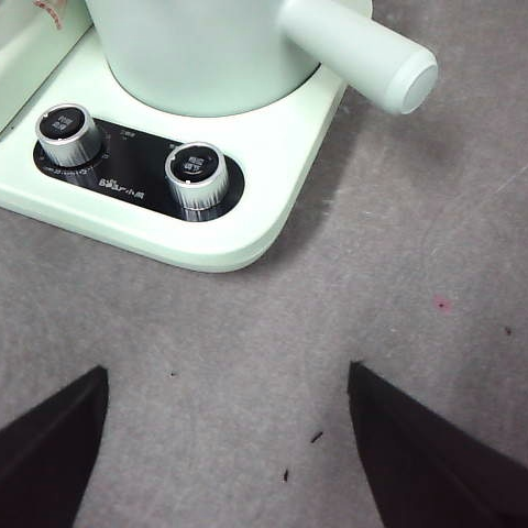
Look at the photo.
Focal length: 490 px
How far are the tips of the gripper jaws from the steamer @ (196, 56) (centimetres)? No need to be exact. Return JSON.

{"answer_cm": 21}

